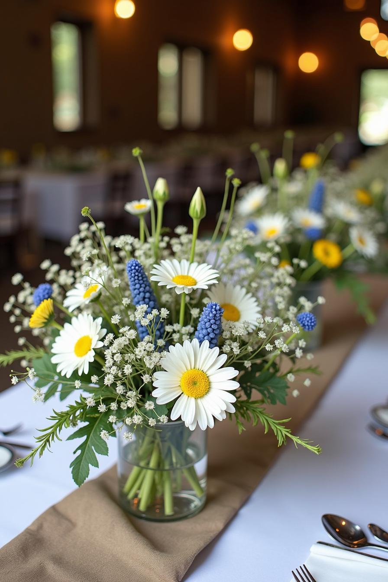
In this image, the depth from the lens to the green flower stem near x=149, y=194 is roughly 99.8 cm.
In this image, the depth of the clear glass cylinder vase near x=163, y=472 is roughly 96.6 cm.
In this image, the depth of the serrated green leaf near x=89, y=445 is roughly 88.7 cm.
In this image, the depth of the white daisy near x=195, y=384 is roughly 86.7 cm.
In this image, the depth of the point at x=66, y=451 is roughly 113.0 cm.
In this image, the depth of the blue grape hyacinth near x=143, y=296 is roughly 90.7 cm.
